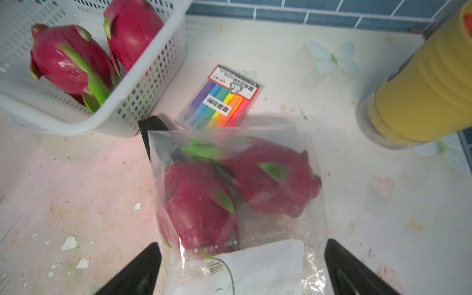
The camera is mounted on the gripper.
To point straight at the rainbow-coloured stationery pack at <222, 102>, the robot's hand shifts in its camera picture up.
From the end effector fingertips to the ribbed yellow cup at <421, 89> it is 283 mm.
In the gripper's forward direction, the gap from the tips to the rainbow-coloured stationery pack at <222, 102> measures 244 mm.
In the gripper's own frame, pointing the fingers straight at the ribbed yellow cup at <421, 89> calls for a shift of 227 mm right and 62 mm up.
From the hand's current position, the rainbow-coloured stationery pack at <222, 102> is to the left.
